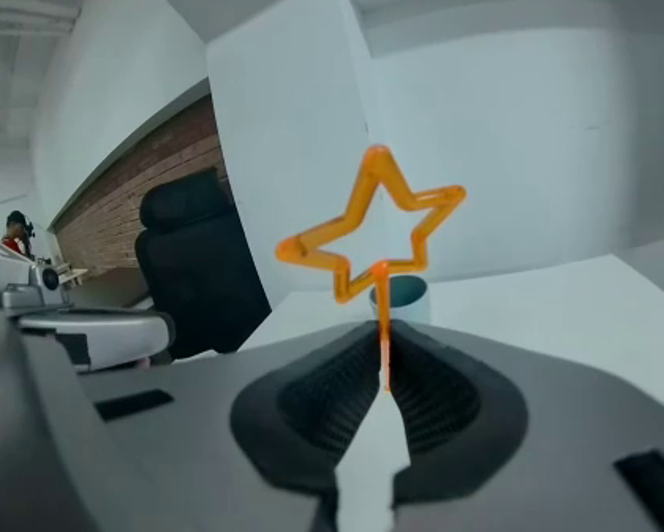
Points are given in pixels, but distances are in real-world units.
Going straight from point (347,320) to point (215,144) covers 77.6 cm.
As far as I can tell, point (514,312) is 33.7 cm from the camera.
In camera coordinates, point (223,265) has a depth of 79.3 cm.
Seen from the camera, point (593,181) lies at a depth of 37.3 cm.
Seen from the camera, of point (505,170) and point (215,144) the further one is point (215,144).
